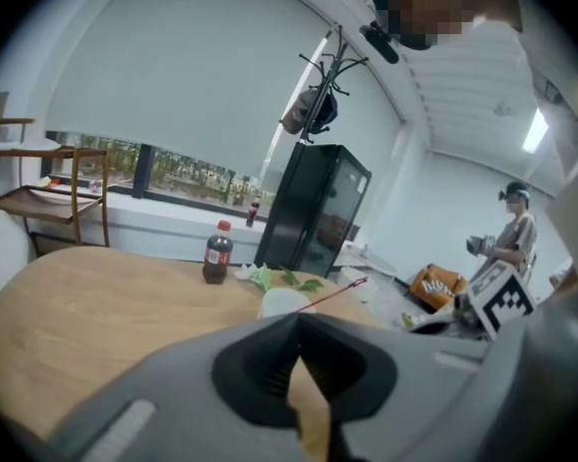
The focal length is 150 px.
The surface at column 370, row 272 is how far from the camera? Use inches.
Answer: The camera sees the surface at column 370, row 272 at a depth of 91.4 inches.
How far apart are the surface at column 300, row 101 and the cup at column 283, row 303 in real space, point to point? Use inches.
Answer: distance from the surface at column 300, row 101 to the cup at column 283, row 303 is roughly 33.7 inches
How much distance lies between the surface at column 431, row 219 and the surface at column 260, row 261, point to point? Use inches.
Answer: The actual distance between the surface at column 431, row 219 and the surface at column 260, row 261 is close to 113.3 inches.
Compare the depth of the surface at column 300, row 101 and the surface at column 184, row 317; which is closer to the camera?
Answer: Between the surface at column 300, row 101 and the surface at column 184, row 317, the one closer to the camera is the surface at column 184, row 317.
